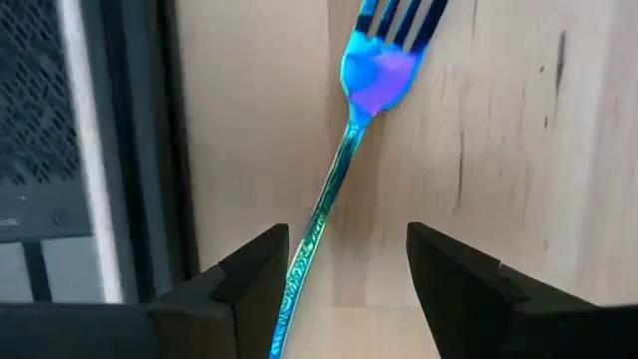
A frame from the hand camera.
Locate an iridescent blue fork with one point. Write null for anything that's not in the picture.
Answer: (339,171)
